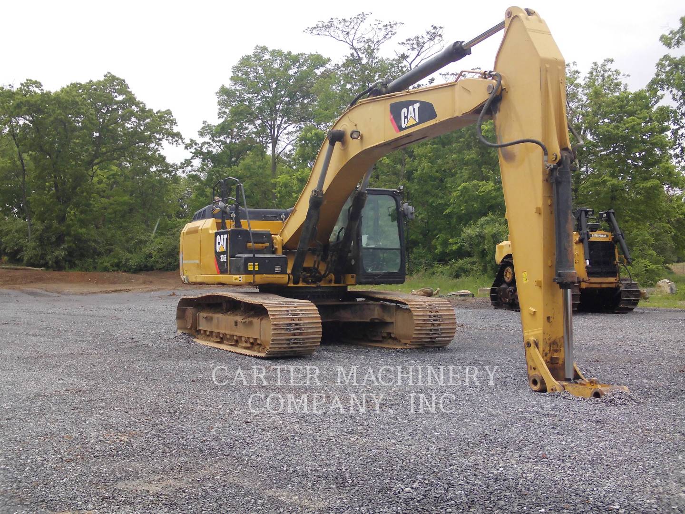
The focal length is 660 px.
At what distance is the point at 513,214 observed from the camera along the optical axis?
6.03 m

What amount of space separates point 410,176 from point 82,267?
745 inches

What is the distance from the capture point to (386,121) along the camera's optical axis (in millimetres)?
7934

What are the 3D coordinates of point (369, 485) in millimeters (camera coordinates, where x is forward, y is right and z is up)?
(3676, 151, -1265)

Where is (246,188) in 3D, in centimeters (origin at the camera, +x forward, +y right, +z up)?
(4012, -582, 413)

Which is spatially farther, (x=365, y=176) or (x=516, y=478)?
(x=365, y=176)

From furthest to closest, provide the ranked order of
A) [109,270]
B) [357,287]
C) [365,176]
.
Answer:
[109,270]
[357,287]
[365,176]

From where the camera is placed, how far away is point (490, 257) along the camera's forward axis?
26.9 m

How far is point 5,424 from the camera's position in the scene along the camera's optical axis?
518 centimetres

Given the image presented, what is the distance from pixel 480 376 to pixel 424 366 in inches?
36.3

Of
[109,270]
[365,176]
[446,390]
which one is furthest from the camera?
[109,270]

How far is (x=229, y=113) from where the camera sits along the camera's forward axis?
144 feet

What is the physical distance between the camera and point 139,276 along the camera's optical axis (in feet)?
115

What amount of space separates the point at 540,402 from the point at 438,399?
877 millimetres

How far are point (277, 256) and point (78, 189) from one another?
3052 cm

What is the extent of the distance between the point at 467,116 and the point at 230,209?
15.0 ft

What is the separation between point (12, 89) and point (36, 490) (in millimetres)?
36600

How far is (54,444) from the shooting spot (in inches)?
180

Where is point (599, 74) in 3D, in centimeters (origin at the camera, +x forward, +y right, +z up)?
(2967, 1147, 817)

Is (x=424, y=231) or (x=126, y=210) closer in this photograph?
(x=424, y=231)

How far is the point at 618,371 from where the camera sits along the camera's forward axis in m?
7.18

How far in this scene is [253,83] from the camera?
4422 centimetres

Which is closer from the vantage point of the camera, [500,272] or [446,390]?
[446,390]
